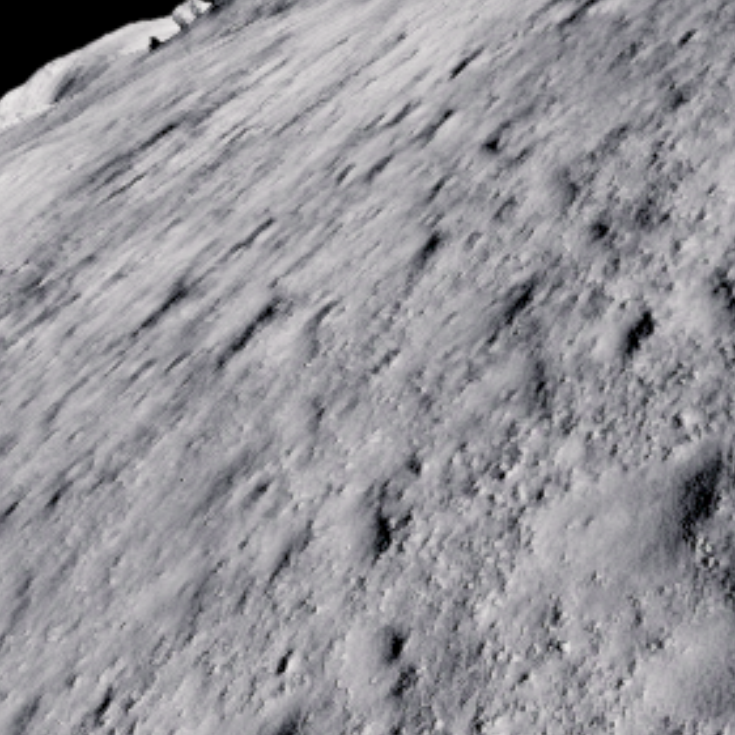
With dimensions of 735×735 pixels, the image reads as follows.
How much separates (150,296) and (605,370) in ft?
34.3

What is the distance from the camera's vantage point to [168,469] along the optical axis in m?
11.2

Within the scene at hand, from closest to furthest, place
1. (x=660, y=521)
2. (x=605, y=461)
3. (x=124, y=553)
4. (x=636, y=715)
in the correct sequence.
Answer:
(x=636, y=715) < (x=660, y=521) < (x=605, y=461) < (x=124, y=553)

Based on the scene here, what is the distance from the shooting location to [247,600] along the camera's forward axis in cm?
836

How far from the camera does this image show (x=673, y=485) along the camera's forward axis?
21.6ft

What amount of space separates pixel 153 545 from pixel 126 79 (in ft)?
125

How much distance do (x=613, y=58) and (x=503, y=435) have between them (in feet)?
29.0

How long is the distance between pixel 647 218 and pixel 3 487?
391 inches

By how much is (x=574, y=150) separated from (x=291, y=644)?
27.2ft

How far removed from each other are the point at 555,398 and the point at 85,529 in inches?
250

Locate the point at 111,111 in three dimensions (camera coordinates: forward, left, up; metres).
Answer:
(32.57, 8.64, 8.81)

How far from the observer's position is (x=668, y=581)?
19.4ft

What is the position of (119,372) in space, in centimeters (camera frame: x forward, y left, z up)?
(1446, 388, -16)

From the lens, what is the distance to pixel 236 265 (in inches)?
612

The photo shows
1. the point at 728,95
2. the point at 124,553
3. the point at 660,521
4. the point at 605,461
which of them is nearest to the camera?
the point at 660,521

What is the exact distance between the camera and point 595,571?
6.34 m

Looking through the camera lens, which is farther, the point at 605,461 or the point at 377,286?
the point at 377,286

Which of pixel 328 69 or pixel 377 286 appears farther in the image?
pixel 328 69

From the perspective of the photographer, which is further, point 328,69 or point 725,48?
point 328,69

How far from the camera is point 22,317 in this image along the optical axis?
761 inches

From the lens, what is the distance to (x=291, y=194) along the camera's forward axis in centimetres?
1701

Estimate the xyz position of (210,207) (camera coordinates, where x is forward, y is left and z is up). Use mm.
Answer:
(18979, 3131, 3273)

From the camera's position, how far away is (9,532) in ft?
39.6
